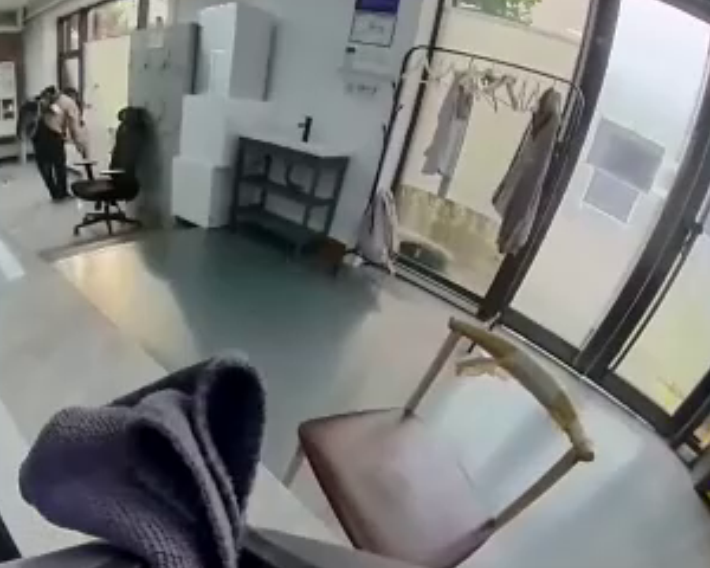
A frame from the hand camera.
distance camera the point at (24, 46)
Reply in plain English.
The camera sees the point at (24, 46) at a depth of 11.9ft.
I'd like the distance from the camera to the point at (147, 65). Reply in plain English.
The point at (147, 65) sits 8.4ft from the camera.
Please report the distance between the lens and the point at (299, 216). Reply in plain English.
The camera sees the point at (299, 216) at a depth of 9.1ft.
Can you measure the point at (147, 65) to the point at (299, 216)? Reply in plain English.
Going straight from the point at (147, 65) to the point at (299, 216) covers 6.1ft.
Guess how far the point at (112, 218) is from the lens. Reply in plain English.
The picture puts the point at (112, 218) at a depth of 9.2ft.
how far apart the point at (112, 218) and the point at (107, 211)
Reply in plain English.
The actual distance between the point at (112, 218) and the point at (107, 211) is close to 0.4ft.
